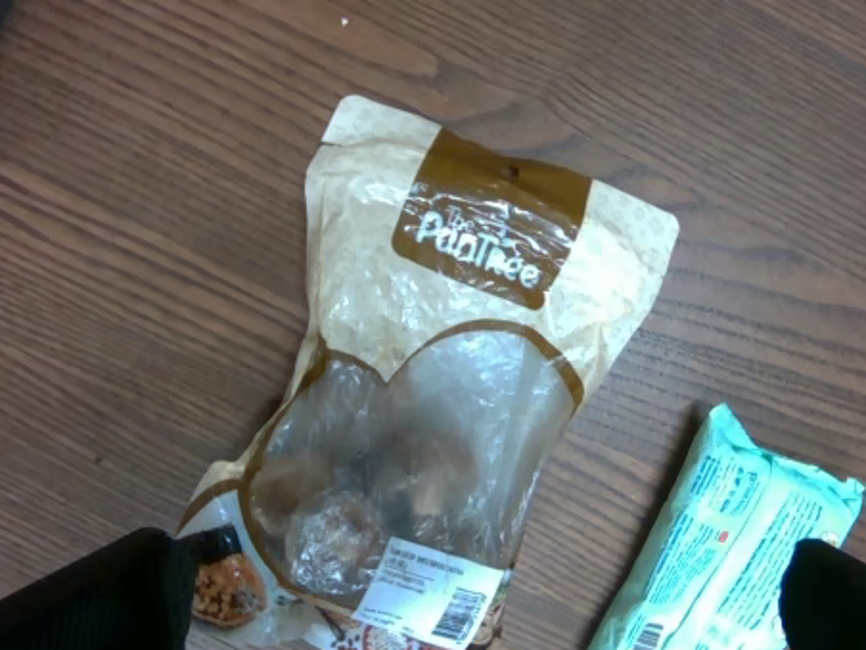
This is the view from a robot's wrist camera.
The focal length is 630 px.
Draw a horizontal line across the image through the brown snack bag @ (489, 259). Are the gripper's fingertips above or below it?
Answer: The gripper's fingertips appear below the brown snack bag @ (489, 259) in the image.
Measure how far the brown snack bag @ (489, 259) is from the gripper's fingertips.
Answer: It's 17.1 cm.
